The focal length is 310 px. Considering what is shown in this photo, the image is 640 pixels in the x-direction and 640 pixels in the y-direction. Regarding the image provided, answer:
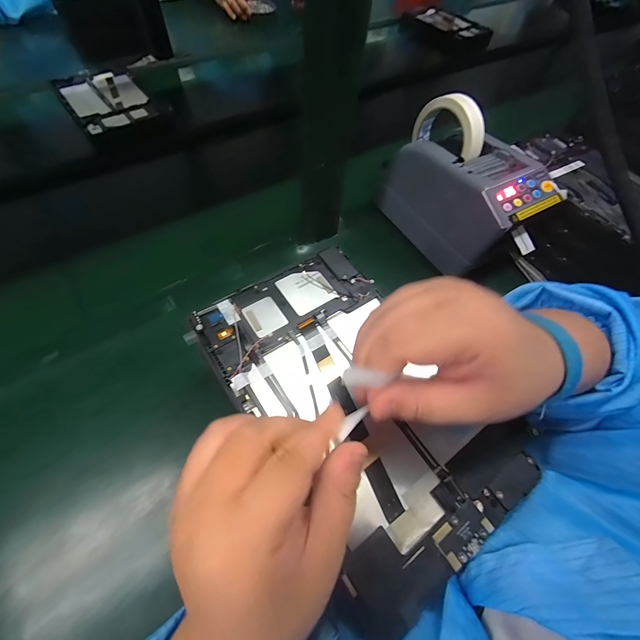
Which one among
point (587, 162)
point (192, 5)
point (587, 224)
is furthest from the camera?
point (192, 5)

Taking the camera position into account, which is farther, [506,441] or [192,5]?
[192,5]

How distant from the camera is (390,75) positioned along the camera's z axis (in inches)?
55.95

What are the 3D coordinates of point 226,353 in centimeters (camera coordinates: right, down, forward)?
(-7.0, 2.5, 23.0)

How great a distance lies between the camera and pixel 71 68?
2.957 ft

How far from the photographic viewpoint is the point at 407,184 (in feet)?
1.406

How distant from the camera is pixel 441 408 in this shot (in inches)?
5.65

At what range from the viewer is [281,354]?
9.29 inches

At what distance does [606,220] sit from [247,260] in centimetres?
45.6

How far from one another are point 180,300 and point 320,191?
0.834 feet

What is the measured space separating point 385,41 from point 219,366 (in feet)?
5.327

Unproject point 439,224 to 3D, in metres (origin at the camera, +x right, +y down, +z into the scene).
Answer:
(0.160, -0.128, 0.411)

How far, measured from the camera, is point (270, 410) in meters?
0.214

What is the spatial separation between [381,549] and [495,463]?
96 millimetres

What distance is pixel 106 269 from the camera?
519 mm

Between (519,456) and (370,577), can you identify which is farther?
(519,456)

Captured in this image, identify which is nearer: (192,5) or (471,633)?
(471,633)

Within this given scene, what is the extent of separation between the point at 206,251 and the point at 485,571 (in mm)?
580

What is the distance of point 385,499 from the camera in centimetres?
19.4

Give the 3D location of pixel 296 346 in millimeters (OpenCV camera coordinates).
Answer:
(-19, 21, 240)

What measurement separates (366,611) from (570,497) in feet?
0.457

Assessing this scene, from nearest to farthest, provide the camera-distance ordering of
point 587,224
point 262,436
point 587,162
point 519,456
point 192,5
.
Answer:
point 262,436, point 519,456, point 587,224, point 587,162, point 192,5

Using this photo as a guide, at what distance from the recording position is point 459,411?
5.60 inches
